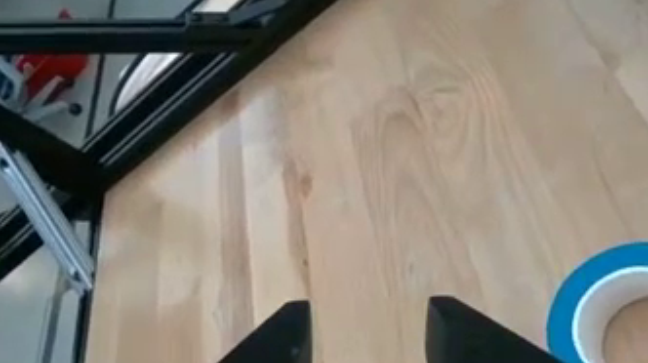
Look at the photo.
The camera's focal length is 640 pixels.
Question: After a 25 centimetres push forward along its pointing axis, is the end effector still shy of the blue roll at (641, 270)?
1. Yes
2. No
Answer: 2.

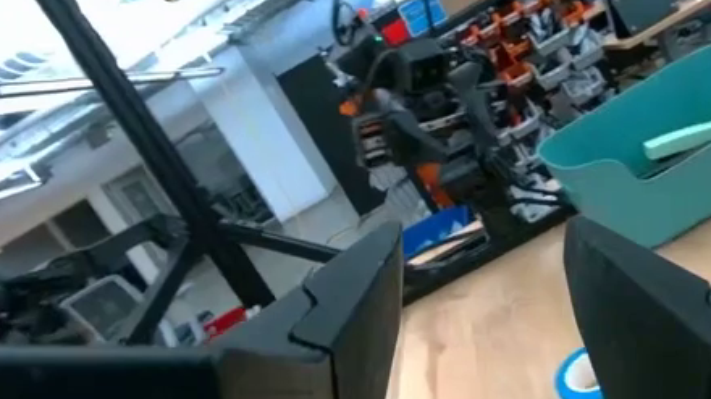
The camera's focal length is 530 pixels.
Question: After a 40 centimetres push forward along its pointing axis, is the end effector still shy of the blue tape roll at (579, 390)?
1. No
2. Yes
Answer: 1.

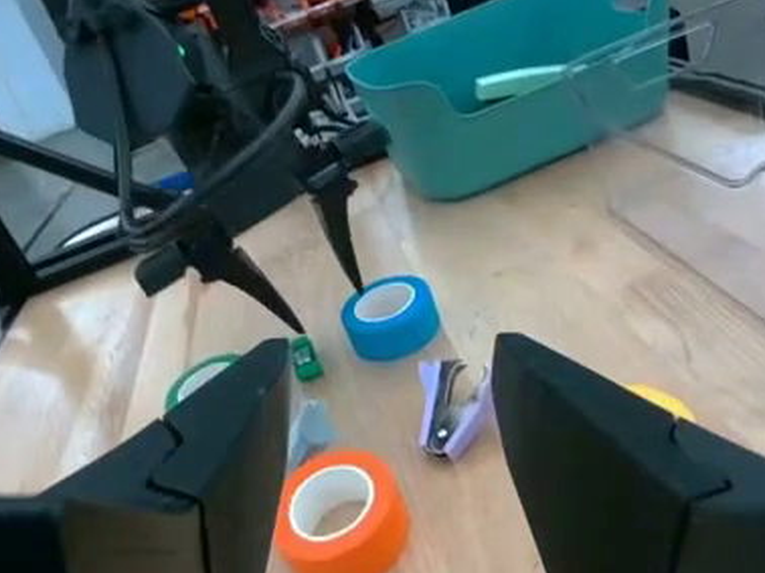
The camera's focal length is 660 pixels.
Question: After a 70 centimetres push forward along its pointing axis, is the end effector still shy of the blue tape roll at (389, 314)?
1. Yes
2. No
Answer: 2.

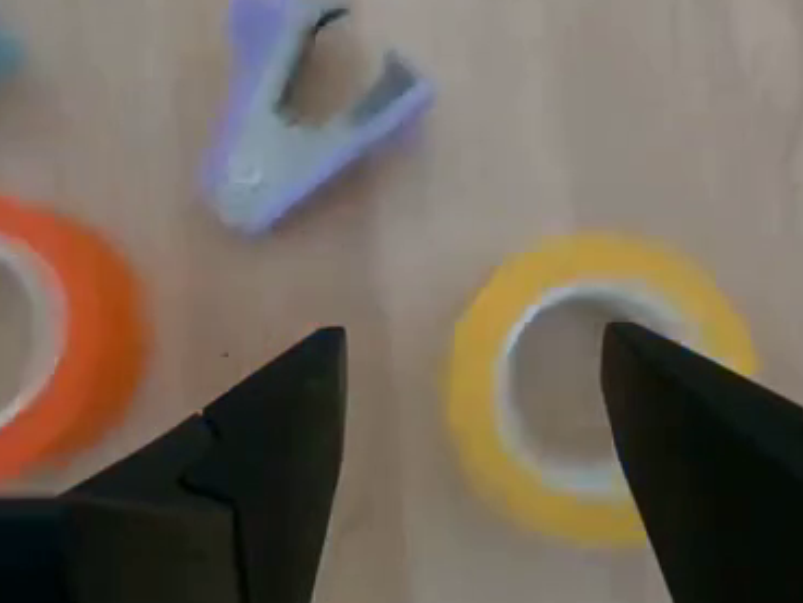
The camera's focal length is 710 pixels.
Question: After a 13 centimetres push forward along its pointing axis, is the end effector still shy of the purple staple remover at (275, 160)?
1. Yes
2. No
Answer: 2.

